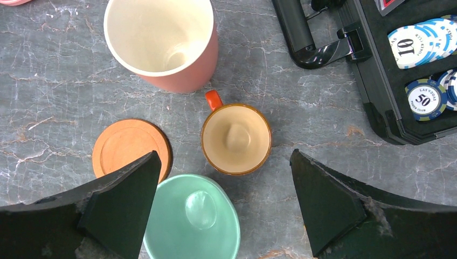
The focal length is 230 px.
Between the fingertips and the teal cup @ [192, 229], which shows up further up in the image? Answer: In the image, the fingertips appear further up.
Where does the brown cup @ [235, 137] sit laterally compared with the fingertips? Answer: Relative to the jaws, the side-to-side position of the brown cup @ [235, 137] is 1 centimeter to the right.
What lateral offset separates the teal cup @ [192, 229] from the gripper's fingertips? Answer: The lateral shift required before the jaws line up with the teal cup @ [192, 229] is 4 centimeters to the left.
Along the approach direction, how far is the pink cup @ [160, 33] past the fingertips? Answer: Measured along the approach axis, the fingertips are short of the pink cup @ [160, 33] by 14 centimeters.
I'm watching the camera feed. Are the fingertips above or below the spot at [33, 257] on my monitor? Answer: The fingertips appear above the spot at [33, 257] in the camera image.
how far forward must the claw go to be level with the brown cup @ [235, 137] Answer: Ignoring sideways offset, the brown cup @ [235, 137] is ahead of the fingertips along the gripper's axis by 8 centimeters.
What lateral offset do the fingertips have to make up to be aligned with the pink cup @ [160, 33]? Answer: The off-center distance of the pink cup @ [160, 33] from the gripper centerline is 7 centimeters to the left.
